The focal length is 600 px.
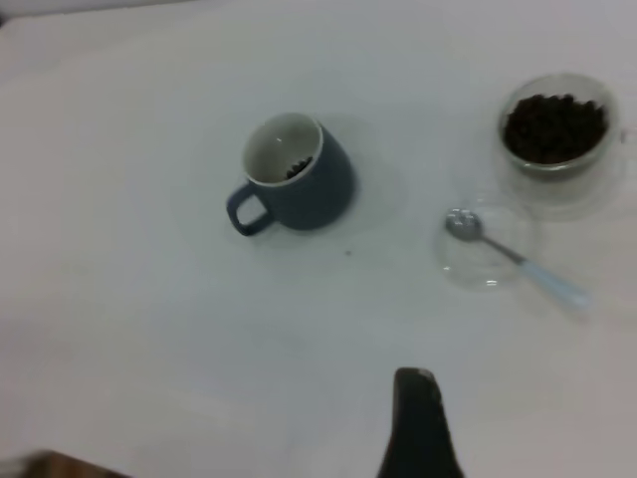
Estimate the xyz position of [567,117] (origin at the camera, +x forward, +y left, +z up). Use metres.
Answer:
(0.482, -0.201, 0.100)

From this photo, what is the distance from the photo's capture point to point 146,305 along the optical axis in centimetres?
60.6

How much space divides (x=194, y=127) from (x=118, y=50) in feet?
0.652

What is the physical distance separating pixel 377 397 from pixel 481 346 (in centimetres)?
9.2

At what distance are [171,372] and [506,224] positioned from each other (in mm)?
328

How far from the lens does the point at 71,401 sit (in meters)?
0.588

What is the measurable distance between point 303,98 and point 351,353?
0.286 m

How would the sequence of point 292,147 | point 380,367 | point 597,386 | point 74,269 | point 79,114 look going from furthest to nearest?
point 79,114, point 74,269, point 292,147, point 380,367, point 597,386

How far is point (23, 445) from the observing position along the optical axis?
58.7cm

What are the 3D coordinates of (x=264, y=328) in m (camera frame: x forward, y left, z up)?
(0.550, 0.045, -0.076)

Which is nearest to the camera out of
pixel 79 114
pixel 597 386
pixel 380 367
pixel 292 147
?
pixel 597 386

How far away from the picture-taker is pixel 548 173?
464mm

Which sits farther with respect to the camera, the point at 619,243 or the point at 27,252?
the point at 27,252

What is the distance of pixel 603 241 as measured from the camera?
0.481m

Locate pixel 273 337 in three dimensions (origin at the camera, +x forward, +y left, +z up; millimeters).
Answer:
(544, 36, -84)

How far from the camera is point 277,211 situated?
0.555m

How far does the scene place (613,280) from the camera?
0.467 meters

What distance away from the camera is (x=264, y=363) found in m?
0.536

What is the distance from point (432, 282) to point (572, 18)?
286 mm

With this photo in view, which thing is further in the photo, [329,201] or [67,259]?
[67,259]

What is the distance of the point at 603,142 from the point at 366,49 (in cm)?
28.2

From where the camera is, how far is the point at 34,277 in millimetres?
674

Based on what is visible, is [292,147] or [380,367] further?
[292,147]
